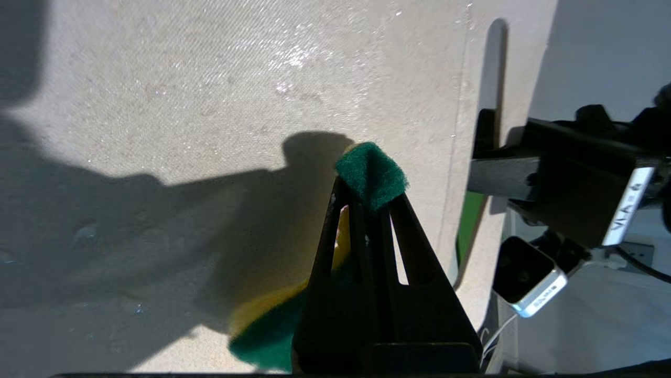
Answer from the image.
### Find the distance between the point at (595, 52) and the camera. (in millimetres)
I'd say 407 mm.

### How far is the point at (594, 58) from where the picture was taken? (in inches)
16 in.

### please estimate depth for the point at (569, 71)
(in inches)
It's about 17 in away.

